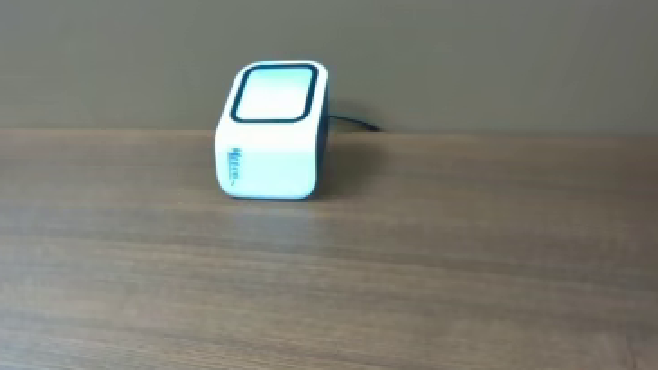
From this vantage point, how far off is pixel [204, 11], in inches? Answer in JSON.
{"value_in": 24.2}

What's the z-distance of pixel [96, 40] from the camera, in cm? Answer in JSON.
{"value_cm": 65.2}

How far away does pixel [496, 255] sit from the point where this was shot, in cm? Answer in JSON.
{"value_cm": 43.1}

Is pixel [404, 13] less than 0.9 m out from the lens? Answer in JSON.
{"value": true}

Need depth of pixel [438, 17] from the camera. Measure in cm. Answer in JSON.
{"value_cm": 57.6}

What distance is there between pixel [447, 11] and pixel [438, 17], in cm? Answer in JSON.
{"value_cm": 0.9}

